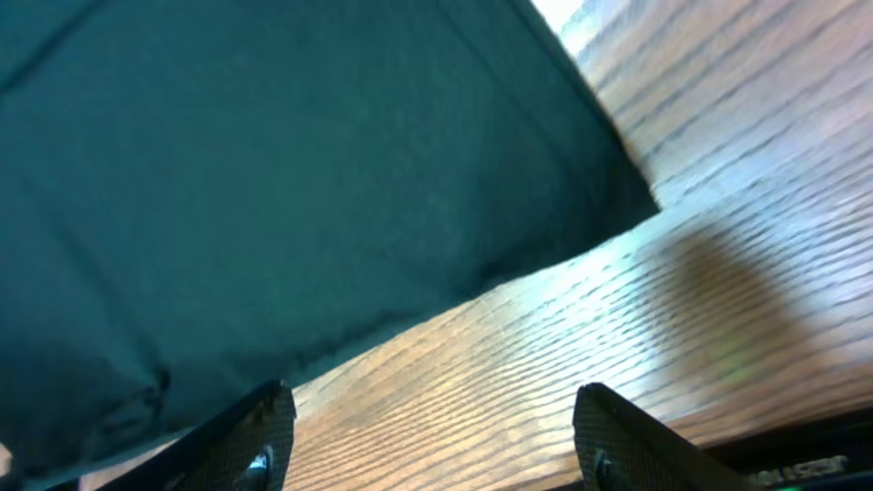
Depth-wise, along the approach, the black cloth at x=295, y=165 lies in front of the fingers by 11.7 centimetres.
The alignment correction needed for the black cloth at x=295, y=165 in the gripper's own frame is 6.0 centimetres left and 2.2 centimetres up.
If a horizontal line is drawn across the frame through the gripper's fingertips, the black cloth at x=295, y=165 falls above it.
